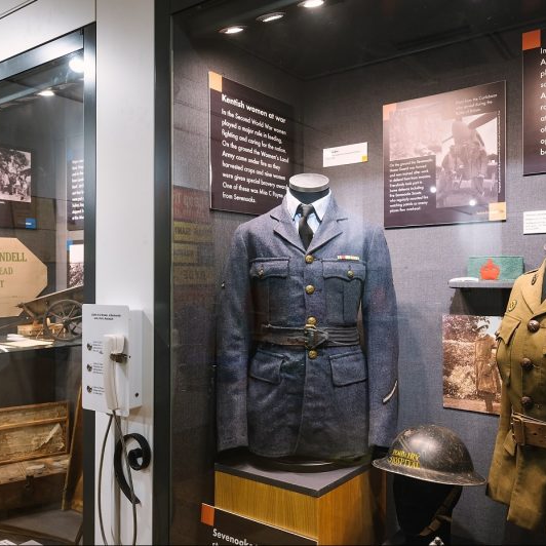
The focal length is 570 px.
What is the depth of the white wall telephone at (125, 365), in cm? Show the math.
Edges: (118, 305), (118, 415)
Real span across the view ≈ 34.5 cm
Span in the image = 415 − 305 = 110 px
Depth = focal length × real span ÷ span in the image = 570 × 34.5 ÷ 110 = 178.8 cm
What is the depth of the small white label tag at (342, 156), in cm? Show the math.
Edges: (322, 158), (368, 151)
Real span across the view ≈ 13.8 cm
Span in the image = √((368 − 322)² + (158 − 151)²) = 47 px
Depth = focal length × real span ÷ span in the image = 570 × 13.8 ÷ 47 = 167.4 cm
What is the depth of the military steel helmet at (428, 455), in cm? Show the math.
Edges: (374, 460), (485, 483)
Real span across the view ≈ 29.4 cm
Span in the image = √((485 − 374)² + (483 − 460)²) = 113 px
Depth = focal length × real span ÷ span in the image = 570 × 29.4 ÷ 113 = 148.3 cm
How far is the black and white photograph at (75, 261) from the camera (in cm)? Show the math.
Edges: (75, 241), (75, 286)
Real span across the view ≈ 16.5 cm
Span in the image = 286 − 241 = 45 px
Depth = focal length × real span ÷ span in the image = 570 × 16.5 ÷ 45 = 209.0 cm
